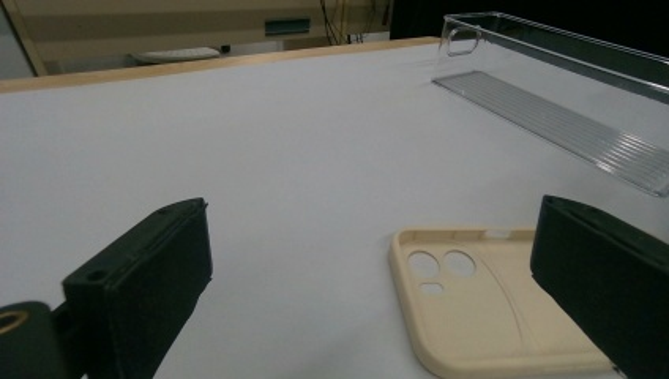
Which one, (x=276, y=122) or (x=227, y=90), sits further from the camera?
(x=227, y=90)

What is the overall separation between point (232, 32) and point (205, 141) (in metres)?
1.29

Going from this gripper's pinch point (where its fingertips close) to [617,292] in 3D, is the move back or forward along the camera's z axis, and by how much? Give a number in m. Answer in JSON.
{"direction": "back", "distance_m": 0.046}

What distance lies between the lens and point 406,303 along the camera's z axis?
0.16 metres

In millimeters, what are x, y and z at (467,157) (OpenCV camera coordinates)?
(110, -27, 283)

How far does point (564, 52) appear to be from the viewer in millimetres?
359

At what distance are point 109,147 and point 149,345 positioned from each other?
23.8cm

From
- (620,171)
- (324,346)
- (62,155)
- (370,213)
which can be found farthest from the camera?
(620,171)

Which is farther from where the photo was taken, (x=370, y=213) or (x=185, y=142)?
(x=185, y=142)

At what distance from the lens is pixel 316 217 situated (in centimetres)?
21.2

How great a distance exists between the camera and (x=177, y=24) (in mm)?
1257

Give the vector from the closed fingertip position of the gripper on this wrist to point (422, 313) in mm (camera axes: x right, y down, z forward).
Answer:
(31, 50, 46)

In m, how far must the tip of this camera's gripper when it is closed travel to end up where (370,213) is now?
0.10

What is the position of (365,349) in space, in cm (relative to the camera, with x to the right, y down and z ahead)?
(1.3, 7.0, 14.9)

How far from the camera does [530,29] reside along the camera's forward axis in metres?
0.38

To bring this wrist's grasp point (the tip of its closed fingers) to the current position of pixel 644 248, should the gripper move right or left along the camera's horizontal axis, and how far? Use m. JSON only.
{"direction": "right", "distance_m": 0.049}

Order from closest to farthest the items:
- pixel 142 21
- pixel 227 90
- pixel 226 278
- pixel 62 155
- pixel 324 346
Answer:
1. pixel 324 346
2. pixel 226 278
3. pixel 62 155
4. pixel 227 90
5. pixel 142 21

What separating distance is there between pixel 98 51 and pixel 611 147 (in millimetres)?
1454

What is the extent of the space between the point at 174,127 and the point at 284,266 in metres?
0.17

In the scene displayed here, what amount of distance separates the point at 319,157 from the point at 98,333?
217mm

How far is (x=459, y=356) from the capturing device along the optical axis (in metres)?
0.15

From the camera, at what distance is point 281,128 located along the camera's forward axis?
0.969 feet

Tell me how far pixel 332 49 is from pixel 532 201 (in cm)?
41.3

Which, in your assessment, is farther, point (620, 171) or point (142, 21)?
point (142, 21)

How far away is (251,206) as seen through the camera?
8.48 inches

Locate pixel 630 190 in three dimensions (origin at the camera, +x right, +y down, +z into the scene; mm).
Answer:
(229, 0, 264)

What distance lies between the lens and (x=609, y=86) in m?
0.30
